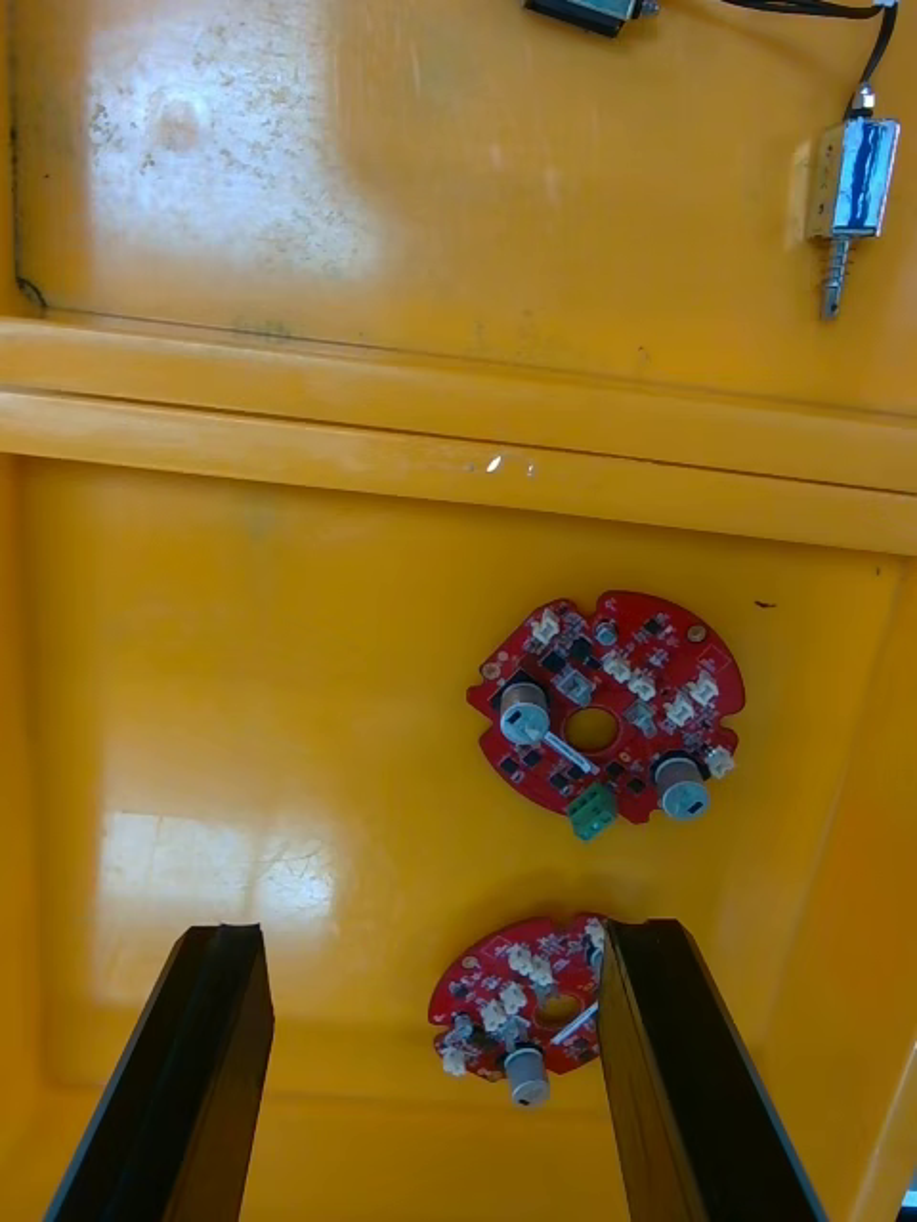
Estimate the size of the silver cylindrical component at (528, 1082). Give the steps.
Real span ≈ 2.3 cm
Edges: (521, 1048), (533, 1106)
Apparent span = √((533 − 521)² + (1106 − 1048)²) = 59 px
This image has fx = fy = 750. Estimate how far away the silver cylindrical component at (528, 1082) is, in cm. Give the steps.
Distance from the camera = focal length × real span ÷ apparent span = 750 × 2.3 ÷ 59 = 29.2 cm
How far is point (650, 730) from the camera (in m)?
0.26
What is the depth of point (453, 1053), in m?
0.30
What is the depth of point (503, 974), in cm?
28.5
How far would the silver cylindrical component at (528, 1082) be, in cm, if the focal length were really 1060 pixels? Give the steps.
Distance from the camera = focal length × real span ÷ apparent span = 1060 × 2.3 ÷ 59 = 41.3 cm
